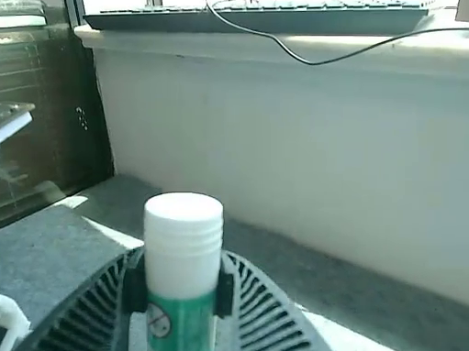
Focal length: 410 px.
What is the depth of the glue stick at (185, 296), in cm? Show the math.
Physical span ≈ 1.9 cm
Edge pixels: (149, 296), (215, 296)
Span in pixels = 215 - 149 = 66 px
Depth = focal length * physical span / span in pixels = 410 * 1.9 / 66 = 11.8 cm
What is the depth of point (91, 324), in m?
0.093
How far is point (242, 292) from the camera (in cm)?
10.7
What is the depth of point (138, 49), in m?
0.591
